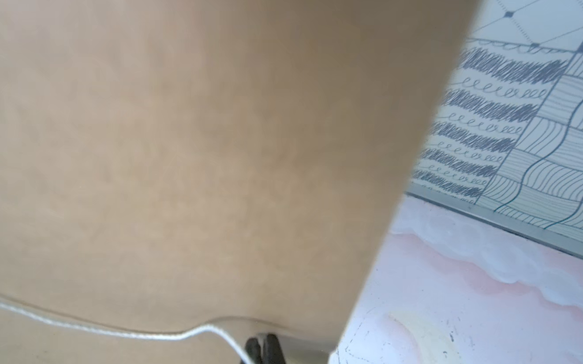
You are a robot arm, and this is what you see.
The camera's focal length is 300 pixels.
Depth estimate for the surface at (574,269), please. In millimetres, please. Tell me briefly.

Roughly 477 millimetres.

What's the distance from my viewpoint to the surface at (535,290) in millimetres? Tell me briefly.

That's 465 millimetres.

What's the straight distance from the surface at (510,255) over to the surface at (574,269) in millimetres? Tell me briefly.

Estimated: 76 millimetres.

